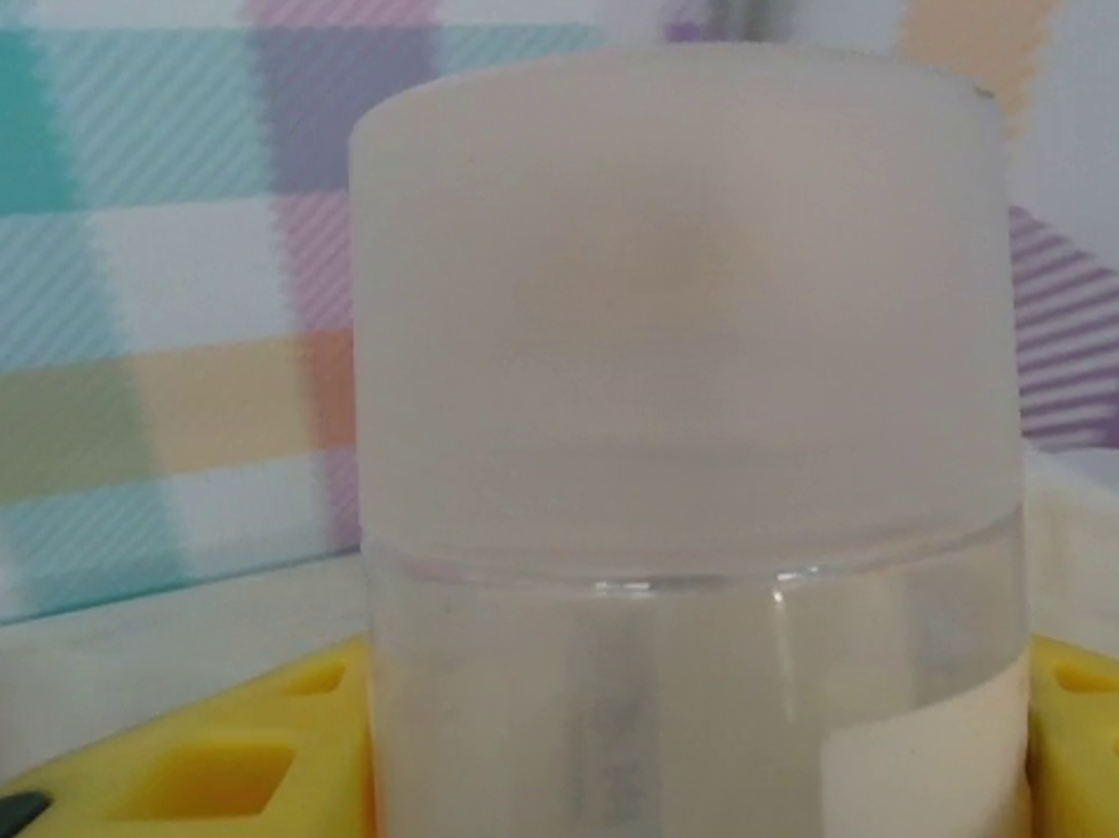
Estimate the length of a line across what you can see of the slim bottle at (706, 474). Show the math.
Physical size ≈ 5.2 cm
Edge pixels: (362, 484), (1017, 466)
Size in the image = √((1017 - 362)² + (484 - 466)²) = 655 px
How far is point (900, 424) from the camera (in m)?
0.06
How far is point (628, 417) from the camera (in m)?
0.06
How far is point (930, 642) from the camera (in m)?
0.06
